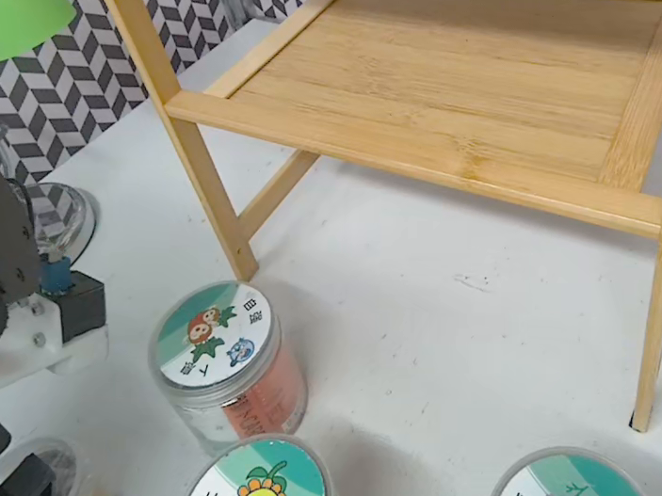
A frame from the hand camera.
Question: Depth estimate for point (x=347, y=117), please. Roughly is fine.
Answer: Approx. 0.38 m

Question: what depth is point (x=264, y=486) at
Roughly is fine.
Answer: Approx. 0.34 m

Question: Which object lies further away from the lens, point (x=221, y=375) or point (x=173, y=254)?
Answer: Point (x=173, y=254)

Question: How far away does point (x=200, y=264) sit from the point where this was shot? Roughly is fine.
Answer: Approx. 0.57 m

